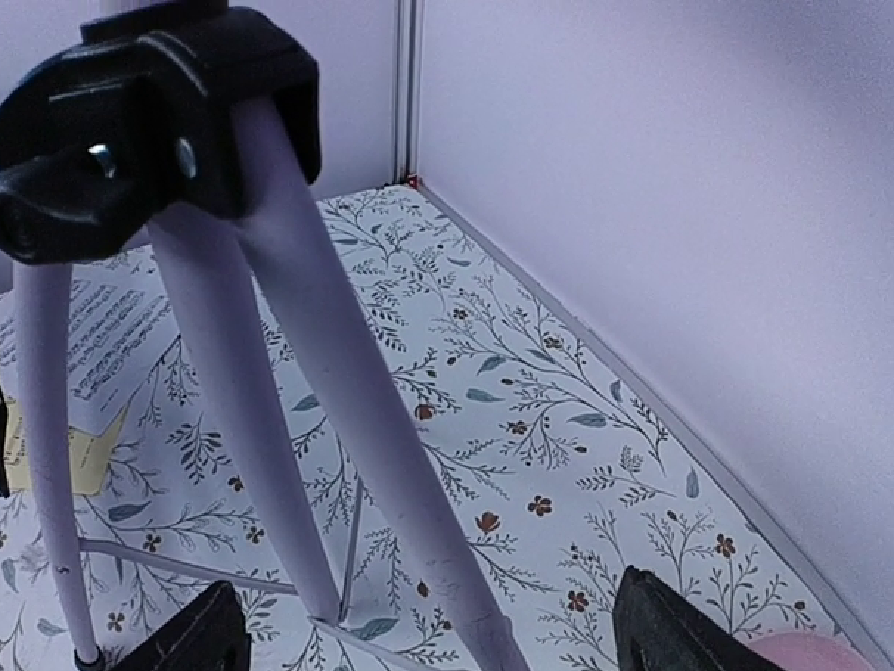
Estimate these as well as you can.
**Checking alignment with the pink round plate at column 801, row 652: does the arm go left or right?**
That's right.

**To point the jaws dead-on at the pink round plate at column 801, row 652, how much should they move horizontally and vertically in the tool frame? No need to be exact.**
It's 24 centimetres right and 18 centimetres down in the gripper's frame.

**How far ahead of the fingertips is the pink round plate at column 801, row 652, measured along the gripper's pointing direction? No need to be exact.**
5 centimetres more.

